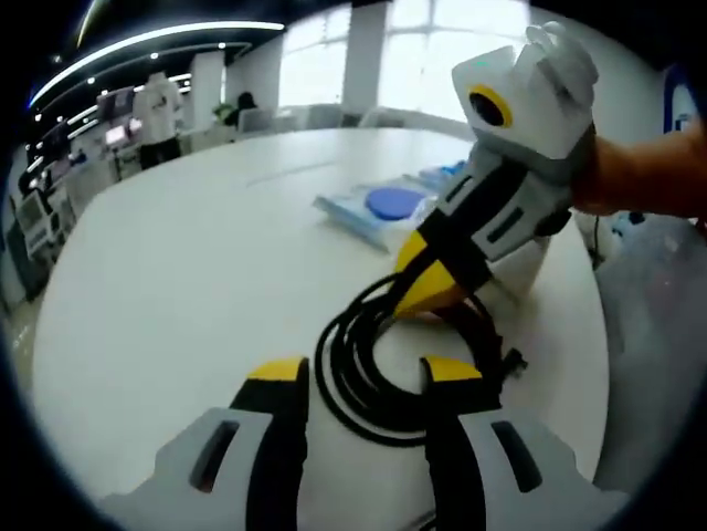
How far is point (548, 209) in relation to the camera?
0.09 meters

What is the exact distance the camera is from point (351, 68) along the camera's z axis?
2.46 m

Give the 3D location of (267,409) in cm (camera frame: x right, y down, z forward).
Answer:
(-3.2, 5.0, 6.2)

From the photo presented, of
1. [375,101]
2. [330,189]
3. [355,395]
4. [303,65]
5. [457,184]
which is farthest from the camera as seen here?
[303,65]

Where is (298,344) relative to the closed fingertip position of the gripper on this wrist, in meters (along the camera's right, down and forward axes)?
(-0.038, 0.003, 0.014)

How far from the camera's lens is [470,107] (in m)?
0.10

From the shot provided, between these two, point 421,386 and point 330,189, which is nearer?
point 421,386

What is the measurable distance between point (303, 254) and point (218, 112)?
350.3cm

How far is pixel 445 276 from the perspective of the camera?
5.02 inches

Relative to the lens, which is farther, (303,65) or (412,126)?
(303,65)

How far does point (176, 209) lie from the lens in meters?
0.28

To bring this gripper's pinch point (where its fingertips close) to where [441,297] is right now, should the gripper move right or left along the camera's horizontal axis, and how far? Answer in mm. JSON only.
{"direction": "right", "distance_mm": 48}

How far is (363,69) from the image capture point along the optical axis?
237.7 centimetres

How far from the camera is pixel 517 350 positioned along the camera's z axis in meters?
0.14

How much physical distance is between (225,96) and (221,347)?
21.245 feet

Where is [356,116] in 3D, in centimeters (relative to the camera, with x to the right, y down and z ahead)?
(-7.6, -164.7, 233.8)

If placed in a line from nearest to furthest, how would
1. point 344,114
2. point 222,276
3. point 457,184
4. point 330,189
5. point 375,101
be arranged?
point 457,184 < point 222,276 < point 330,189 < point 344,114 < point 375,101

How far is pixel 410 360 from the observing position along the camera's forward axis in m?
0.14

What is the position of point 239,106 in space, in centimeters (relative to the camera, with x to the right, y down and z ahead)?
(-150.0, -186.0, 210.2)

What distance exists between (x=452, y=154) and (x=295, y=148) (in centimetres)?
59.9

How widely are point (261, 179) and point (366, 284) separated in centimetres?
31.9

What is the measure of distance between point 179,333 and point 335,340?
0.383 feet

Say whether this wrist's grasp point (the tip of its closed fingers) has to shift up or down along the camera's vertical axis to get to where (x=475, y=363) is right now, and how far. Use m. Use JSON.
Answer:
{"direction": "down", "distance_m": 0.019}

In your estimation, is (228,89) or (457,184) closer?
(457,184)

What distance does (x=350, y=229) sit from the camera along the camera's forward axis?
258 mm

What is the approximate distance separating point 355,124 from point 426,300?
2692mm

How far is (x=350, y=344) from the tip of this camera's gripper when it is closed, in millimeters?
11
